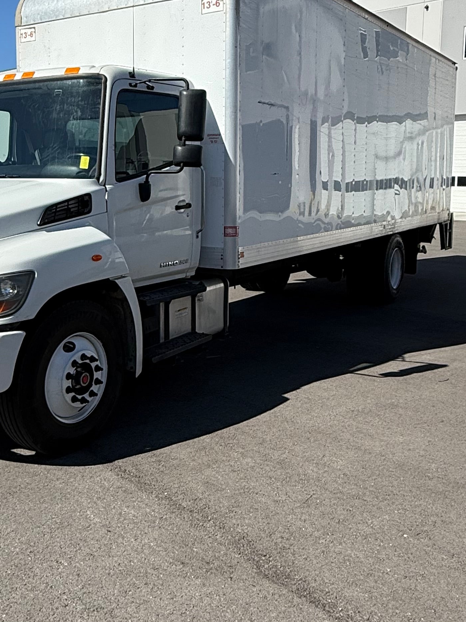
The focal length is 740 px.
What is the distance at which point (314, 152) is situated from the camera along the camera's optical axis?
7323 mm

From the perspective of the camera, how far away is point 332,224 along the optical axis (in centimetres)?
802

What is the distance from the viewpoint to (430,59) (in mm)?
11168

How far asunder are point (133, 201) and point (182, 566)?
107 inches

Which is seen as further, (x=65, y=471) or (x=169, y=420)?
(x=169, y=420)

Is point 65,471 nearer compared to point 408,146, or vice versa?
point 65,471

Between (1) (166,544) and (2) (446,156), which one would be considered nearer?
(1) (166,544)

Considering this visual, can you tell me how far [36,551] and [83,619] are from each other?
604mm

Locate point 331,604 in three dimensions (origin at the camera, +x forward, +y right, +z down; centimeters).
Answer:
(326, 40, 121)

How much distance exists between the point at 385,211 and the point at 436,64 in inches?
130

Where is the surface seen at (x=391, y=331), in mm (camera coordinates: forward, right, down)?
(8829, 1802, 206)

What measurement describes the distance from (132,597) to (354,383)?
12.1 ft

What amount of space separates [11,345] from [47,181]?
4.58 feet

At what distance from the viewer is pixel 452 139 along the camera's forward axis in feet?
41.5

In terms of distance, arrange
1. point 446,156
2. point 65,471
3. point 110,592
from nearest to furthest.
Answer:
point 110,592 < point 65,471 < point 446,156

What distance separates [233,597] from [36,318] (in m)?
2.01

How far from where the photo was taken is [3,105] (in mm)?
5377

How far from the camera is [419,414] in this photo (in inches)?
229

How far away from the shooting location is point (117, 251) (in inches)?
194

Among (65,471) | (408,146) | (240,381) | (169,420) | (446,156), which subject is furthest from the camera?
(446,156)

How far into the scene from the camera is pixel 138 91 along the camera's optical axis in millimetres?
5290

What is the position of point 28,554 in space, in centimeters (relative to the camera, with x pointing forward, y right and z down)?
(353, -97, 114)

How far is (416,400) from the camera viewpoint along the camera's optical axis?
6.16 m
